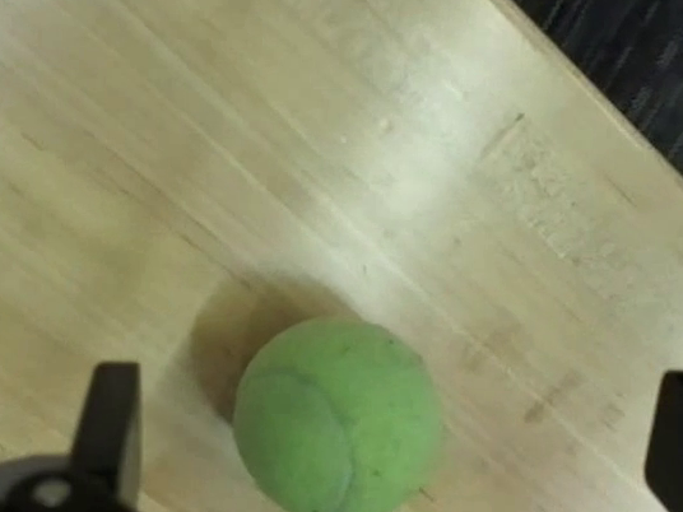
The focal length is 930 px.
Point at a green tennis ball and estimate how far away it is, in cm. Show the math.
Pixel: (339, 431)
Edge pixels: (233, 421), (440, 421)
Size in the image = 440 - 233 = 207 px
Real size ≈ 6.1 cm
Distance = focal length * real size / size in the image = 930 * 6.1 / 207 = 27.4 cm
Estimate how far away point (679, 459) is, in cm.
15.1
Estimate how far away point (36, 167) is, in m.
0.291
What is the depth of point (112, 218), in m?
0.298
